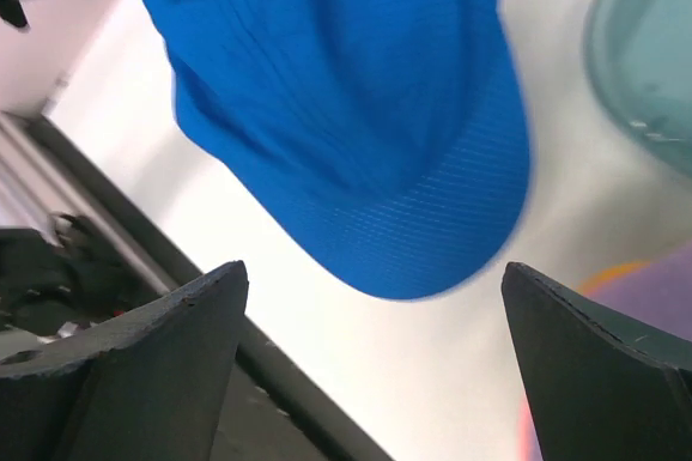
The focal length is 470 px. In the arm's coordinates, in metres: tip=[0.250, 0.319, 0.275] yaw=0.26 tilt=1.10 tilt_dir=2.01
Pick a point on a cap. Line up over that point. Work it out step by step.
Cap: at (348, 108)
Spot straight below the gripper: (476, 285)
Error right in the image ≈ -0.026 m
Error up in the image ≈ 0.074 m
Image right, in the arm's axes = (cos(yaw), sin(yaw)) = (cos(0.26), sin(0.26)) = (0.966, 0.257)
Image up, in the arm's axes = (-sin(yaw), cos(yaw)) = (-0.257, 0.966)
Move = error right × image right + error up × image up = -0.026 × (0.966, 0.257) + 0.074 × (-0.257, 0.966) = (-0.044, 0.065) m
New position = tip + move = (0.250, 0.319) + (-0.044, 0.065) = (0.206, 0.384) m
Distance to move = √((-0.044)² + 0.065²) = 0.078 m
Lined up before moving (within 0.02 m)? 0.078 ≥ 0.02, so no
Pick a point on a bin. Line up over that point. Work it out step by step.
Bin: at (684, 60)
Spot straight below the gripper: (476, 285)
Error right in the image ≈ 0.168 m
Error up in the image ≈ 0.168 m
Image right, in the arm's axes = (cos(yaw), sin(yaw)) = (cos(0.26), sin(0.26)) = (0.966, 0.257)
Image up, in the arm's axes = (-sin(yaw), cos(yaw)) = (-0.257, 0.966)
Move = error right × image right + error up × image up = 0.168 × (0.966, 0.257) + 0.168 × (-0.257, 0.966) = (0.119, 0.205) m
New position = tip + move = (0.250, 0.319) + (0.119, 0.205) = (0.369, 0.524) m
Distance to move = √(0.119² + 0.205²) = 0.237 m
Lined up before moving (within 0.02 m)? 0.237 ≥ 0.02, so no
